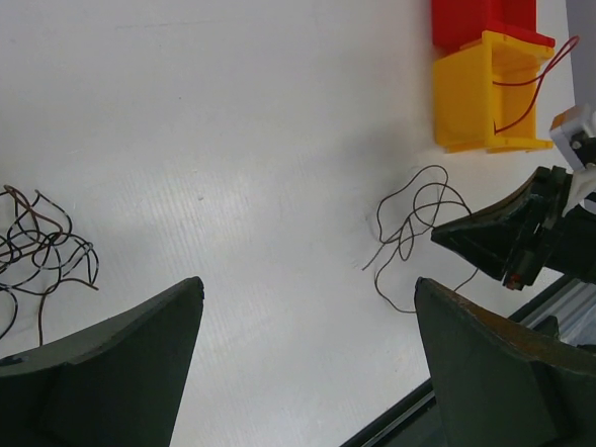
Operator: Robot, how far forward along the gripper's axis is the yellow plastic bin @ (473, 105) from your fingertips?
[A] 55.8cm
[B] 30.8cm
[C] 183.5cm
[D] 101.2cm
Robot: B
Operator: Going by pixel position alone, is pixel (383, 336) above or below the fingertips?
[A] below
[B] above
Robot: A
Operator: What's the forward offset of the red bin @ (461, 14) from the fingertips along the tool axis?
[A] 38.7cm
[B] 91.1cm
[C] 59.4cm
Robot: A
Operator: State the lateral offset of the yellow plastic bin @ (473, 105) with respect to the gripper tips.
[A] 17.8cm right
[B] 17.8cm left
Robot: A
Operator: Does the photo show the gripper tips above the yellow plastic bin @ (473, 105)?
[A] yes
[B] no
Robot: B
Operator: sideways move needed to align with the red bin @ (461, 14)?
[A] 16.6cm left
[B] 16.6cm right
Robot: B
